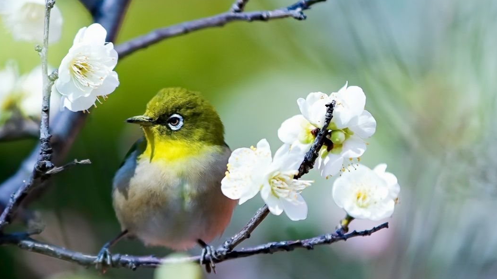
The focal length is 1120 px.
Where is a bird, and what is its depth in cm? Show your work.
Pixel: (173, 178)
Edges: (164, 246), (187, 91)
Size in pixels = √((187 − 164)² + (246 − 91)²) = 157 px
Physical size ≈ 5.9 cm
Distance = focal length × physical size ÷ size in pixels = 1120 × 5.9 ÷ 157 = 42.1 cm
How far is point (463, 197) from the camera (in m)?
0.461
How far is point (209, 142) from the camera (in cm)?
40.9
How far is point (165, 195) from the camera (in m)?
0.419
